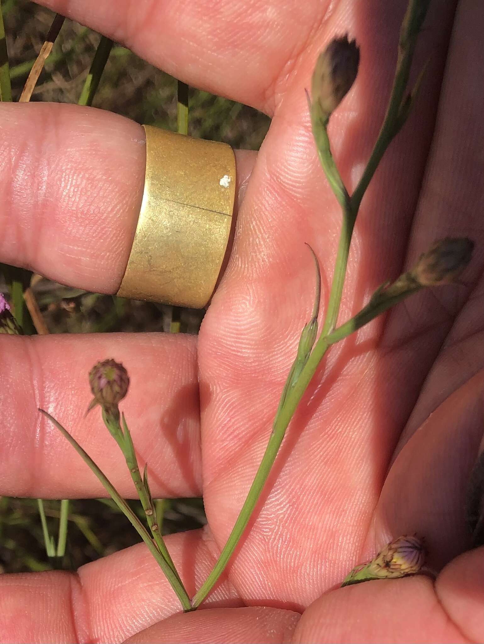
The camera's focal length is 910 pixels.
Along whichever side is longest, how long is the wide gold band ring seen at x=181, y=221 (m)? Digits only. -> 0.026
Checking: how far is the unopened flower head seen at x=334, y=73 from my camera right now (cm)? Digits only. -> 9.8
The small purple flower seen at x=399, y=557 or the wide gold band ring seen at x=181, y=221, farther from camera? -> wide gold band ring
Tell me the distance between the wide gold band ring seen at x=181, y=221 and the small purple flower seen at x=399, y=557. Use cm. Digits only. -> 6.0
